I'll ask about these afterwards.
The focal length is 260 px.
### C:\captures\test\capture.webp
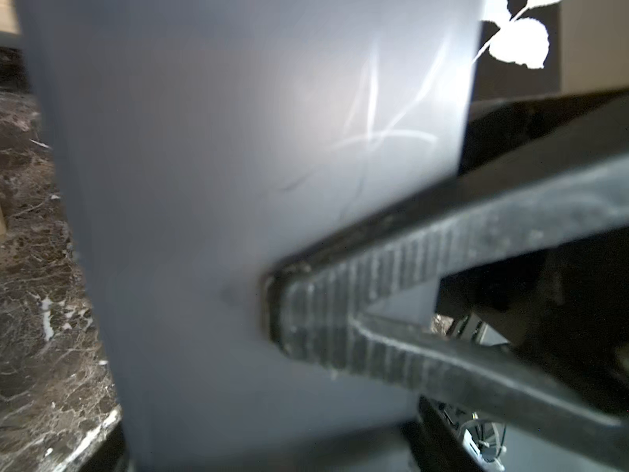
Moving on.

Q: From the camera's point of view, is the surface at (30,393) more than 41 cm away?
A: No.
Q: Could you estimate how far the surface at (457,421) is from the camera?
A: The camera is separated from the surface at (457,421) by 7.4 cm.
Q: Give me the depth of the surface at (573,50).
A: The distance from the camera to the surface at (573,50) comes out to 53.1 cm.
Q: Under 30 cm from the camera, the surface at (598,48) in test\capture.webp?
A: No.
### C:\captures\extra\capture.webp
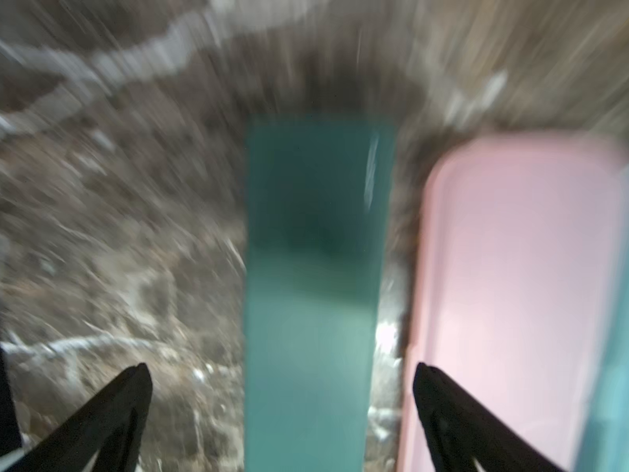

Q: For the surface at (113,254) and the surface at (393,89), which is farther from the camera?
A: For the surface at (113,254) versus the surface at (393,89), the deeper object is the surface at (113,254).
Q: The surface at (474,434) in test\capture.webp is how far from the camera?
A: From the look of it, the surface at (474,434) in test\capture.webp is 7.1 cm from the camera.
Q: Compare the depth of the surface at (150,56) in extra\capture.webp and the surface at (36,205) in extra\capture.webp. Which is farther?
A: Of the surface at (150,56) in extra\capture.webp and the surface at (36,205) in extra\capture.webp, the one with the larger depth is the surface at (36,205) in extra\capture.webp.
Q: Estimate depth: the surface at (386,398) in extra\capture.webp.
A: The camera sees the surface at (386,398) in extra\capture.webp at a depth of 16.8 cm.
